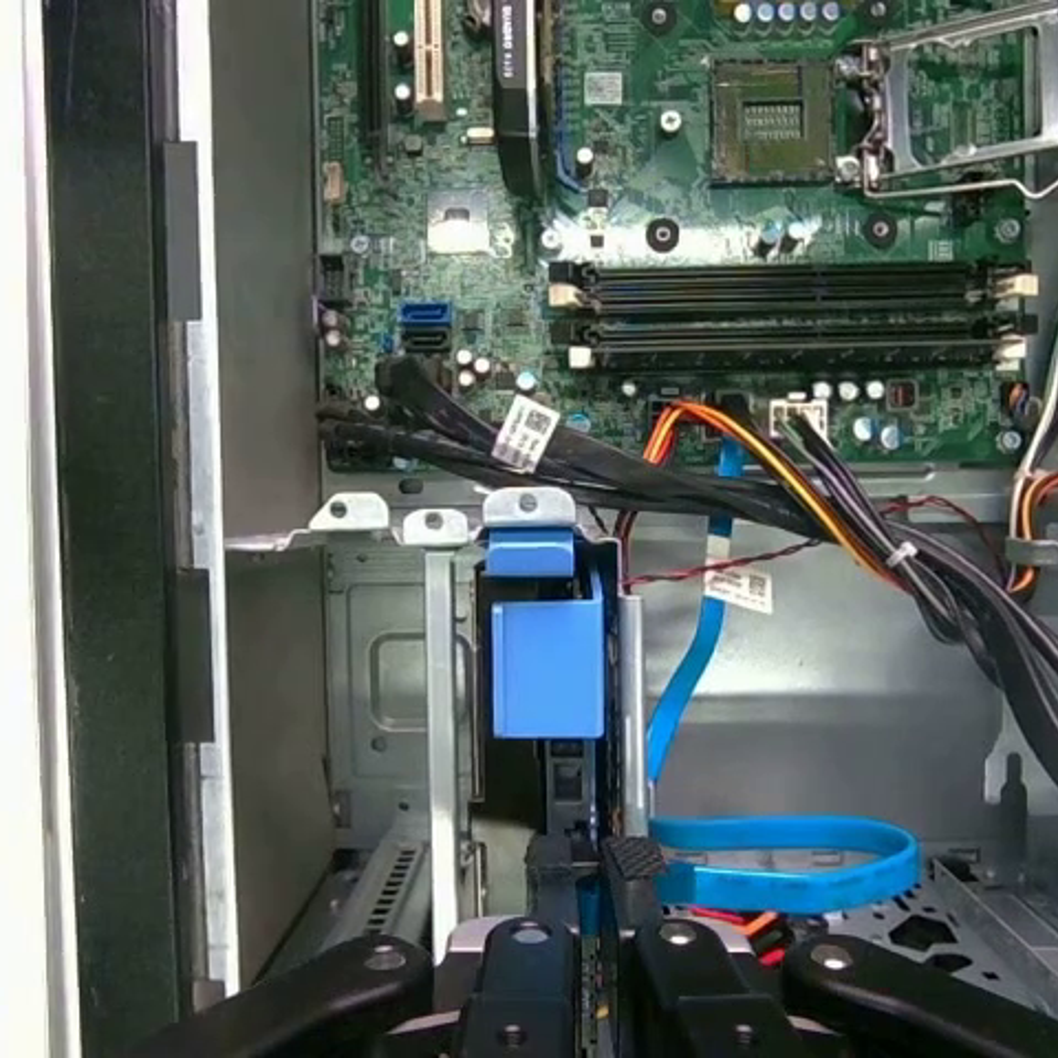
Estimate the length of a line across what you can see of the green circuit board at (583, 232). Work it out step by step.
True size ≈ 24.4 cm
Opposite edges: (320, 232), (1023, 232)
Size in pixels = 1023 − 320 = 703 px
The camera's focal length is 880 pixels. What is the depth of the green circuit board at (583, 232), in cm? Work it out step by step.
Distance from the camera = focal length × true size ÷ size in pixels = 880 × 24.4 ÷ 703 = 30.5 cm
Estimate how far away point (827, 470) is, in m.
0.258
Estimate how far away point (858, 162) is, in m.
0.299
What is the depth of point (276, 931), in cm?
23.8
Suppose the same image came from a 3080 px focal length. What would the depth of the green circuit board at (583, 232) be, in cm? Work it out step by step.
Distance from the camera = focal length × true size ÷ size in pixels = 3080 × 24.4 ÷ 703 = 106.9 cm
